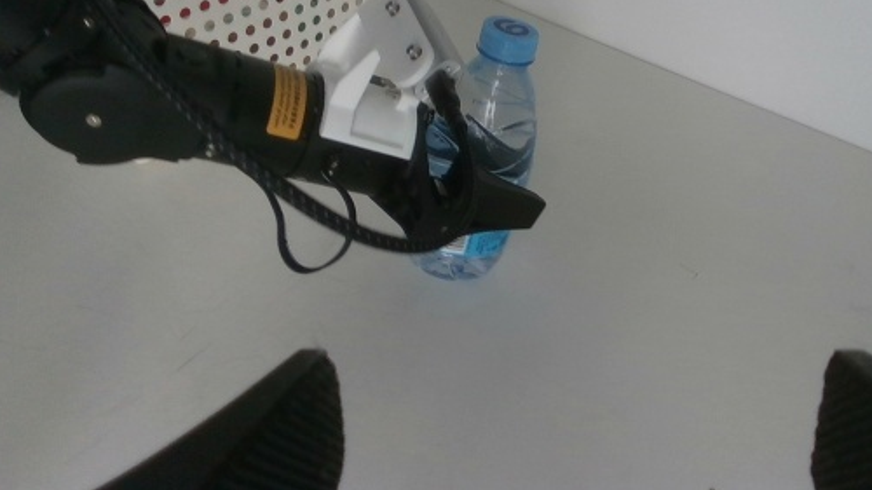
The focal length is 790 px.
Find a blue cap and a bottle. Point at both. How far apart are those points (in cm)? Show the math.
Blue cap: pixel (510, 35), depth ≈ 42.3 cm
Bottle: pixel (494, 86), depth ≈ 43.4 cm
Offset in the image plane ≈ 2.7 cm
Depth offset = 43.4 − 42.3 = 1.1 cm
Distance = √(offset in the image plane² + depth offset²) = √(2.7² + 1.1²) = 2.9 cm
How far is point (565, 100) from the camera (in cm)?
69.2
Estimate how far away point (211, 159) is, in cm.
36.4
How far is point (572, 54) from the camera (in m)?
0.76
